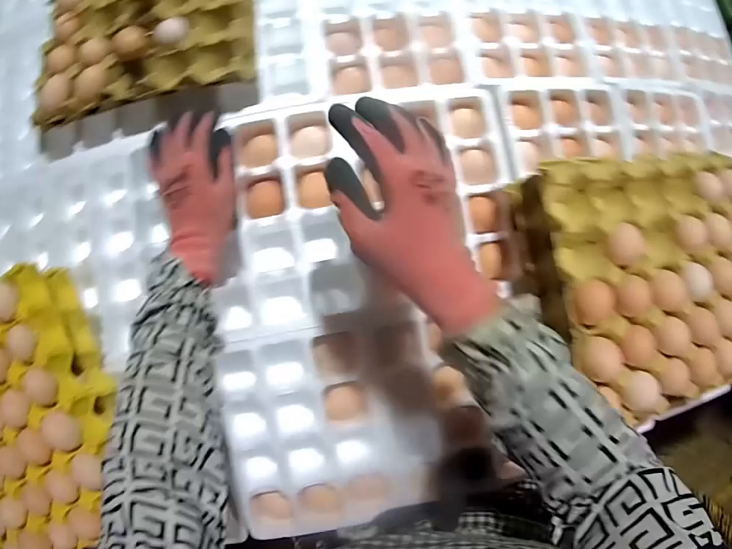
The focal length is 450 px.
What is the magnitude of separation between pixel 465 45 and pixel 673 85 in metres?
0.348

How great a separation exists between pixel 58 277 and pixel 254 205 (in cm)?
24.2

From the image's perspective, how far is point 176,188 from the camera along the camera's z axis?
0.387 metres

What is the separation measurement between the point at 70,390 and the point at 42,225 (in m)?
0.230

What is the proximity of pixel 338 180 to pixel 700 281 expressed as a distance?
1.253 feet

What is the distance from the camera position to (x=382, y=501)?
0.476 m

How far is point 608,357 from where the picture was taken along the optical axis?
0.364 meters

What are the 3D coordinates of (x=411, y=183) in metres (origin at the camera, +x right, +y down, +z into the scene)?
(0.028, -0.057, 0.280)

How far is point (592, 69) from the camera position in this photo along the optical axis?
518 millimetres

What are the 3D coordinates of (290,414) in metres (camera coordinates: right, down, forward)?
(-0.093, 0.169, 0.527)

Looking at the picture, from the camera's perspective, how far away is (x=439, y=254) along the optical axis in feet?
0.927

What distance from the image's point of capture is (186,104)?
457 mm

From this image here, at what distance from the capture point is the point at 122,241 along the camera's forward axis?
45.3cm

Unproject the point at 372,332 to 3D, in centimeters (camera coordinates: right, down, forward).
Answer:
(0.7, 6.4, 49.4)

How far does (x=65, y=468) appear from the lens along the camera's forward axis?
356mm

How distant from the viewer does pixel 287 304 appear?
1.617ft
